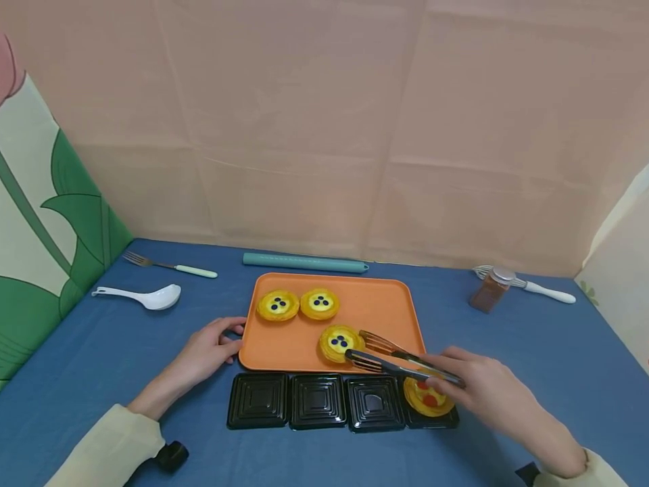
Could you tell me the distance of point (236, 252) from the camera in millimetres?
721

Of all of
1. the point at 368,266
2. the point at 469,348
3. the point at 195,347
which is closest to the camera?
the point at 195,347

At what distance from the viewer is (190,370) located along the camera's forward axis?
40.9 centimetres

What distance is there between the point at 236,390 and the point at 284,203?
36.2 cm

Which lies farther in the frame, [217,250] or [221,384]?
[217,250]

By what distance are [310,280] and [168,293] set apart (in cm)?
25.7

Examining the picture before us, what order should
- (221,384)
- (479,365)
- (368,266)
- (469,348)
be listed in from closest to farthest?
(479,365) < (221,384) < (469,348) < (368,266)

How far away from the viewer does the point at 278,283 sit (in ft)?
2.06

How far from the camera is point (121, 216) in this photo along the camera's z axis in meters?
0.67

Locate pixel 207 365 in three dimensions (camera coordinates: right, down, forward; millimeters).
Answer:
(-154, 177, 428)

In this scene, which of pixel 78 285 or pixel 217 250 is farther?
pixel 217 250

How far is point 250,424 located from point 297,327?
18.0 centimetres

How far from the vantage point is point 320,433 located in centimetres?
44.2

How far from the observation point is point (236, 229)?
0.69m

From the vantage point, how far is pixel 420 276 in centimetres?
71.5

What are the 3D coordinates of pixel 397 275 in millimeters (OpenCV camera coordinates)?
(163, 78, 712)

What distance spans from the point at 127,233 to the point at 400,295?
0.59 m

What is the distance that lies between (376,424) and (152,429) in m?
0.28

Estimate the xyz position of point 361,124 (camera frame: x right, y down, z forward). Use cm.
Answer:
(5.9, -20.6, 49.9)

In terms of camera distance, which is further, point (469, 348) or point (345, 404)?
point (469, 348)

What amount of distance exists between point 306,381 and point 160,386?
0.20m

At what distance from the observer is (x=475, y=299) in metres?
0.63

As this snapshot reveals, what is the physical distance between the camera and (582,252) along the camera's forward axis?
0.71 m
